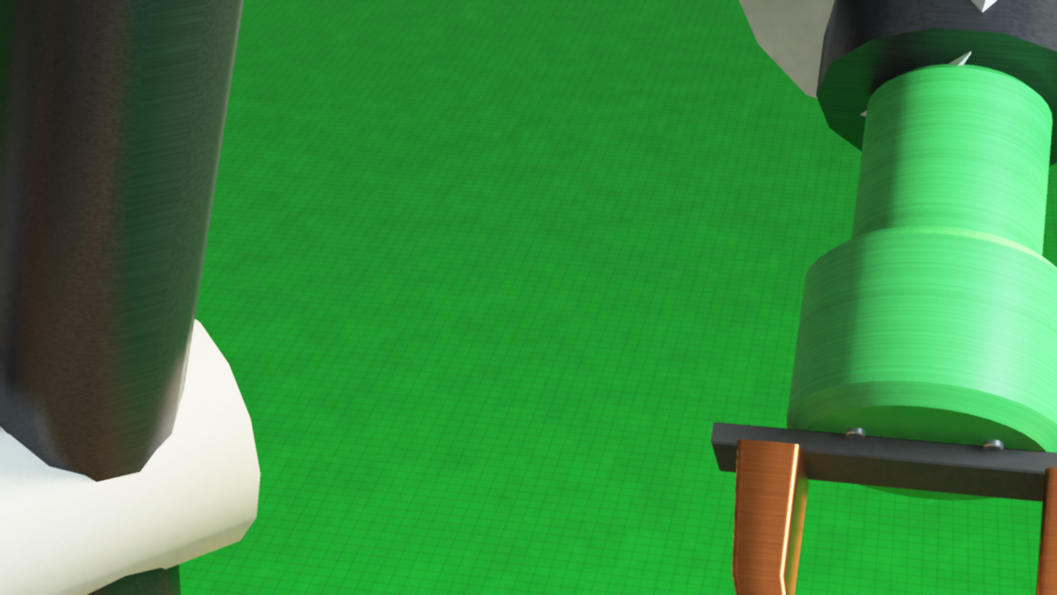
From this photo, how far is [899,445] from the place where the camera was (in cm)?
50.7

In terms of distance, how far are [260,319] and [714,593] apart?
2.784ft

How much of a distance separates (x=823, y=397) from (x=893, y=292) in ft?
0.103

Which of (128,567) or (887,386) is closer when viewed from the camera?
(887,386)

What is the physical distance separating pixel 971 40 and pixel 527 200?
100.55 inches

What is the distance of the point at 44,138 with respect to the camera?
2.102ft

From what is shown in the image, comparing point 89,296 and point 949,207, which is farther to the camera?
point 89,296

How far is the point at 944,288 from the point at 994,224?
0.032 m

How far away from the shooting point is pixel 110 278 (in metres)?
0.677

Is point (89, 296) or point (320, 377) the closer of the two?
point (89, 296)

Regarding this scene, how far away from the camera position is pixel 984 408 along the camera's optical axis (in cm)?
48.6

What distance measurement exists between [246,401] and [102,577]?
174.4cm

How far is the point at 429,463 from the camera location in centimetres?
236.5

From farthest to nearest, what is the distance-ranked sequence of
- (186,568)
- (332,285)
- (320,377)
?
(332,285), (320,377), (186,568)

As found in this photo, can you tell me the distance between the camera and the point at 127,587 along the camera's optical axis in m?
0.780

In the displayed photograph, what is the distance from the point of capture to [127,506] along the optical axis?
0.753m

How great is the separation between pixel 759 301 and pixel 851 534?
59.1 centimetres

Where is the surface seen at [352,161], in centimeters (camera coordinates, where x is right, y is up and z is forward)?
(-28.0, 21.6, 321.1)

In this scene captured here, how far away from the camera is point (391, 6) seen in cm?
394.2

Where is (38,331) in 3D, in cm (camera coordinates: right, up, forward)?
(-16.9, -1.2, 69.5)

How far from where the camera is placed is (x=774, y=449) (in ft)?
1.667

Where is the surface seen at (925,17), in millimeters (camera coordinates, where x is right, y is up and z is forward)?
(104, 74, 529)

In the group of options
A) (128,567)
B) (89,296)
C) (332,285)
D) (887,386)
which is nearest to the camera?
(887,386)
